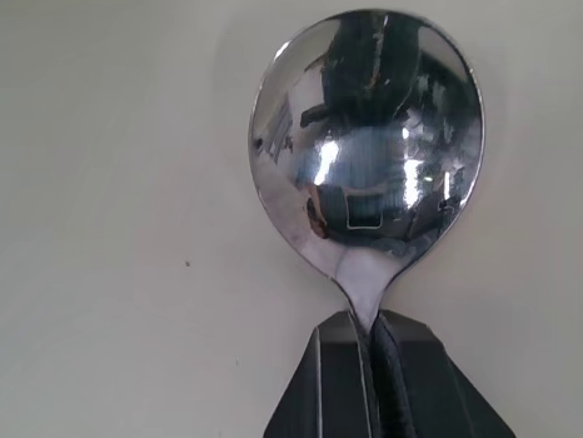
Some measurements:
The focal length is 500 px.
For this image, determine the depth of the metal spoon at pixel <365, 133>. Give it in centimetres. Depth: 9.6 centimetres.
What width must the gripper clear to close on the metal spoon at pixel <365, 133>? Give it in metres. roughly 0.047 metres
